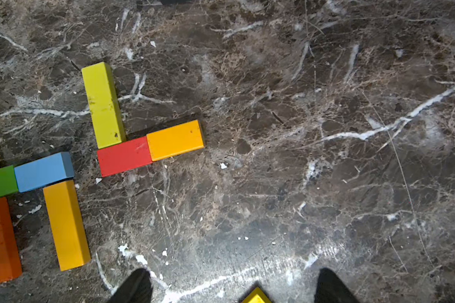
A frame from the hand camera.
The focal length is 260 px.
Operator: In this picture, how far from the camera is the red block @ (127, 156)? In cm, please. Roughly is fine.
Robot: 29
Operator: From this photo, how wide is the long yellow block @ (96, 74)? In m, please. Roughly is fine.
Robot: 0.03
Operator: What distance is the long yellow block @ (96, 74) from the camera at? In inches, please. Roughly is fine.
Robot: 12
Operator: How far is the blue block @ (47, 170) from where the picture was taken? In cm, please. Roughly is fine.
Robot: 30
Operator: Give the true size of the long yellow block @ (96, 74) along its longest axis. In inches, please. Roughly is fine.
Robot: 3
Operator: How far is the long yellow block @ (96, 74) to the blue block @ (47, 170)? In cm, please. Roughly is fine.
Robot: 12
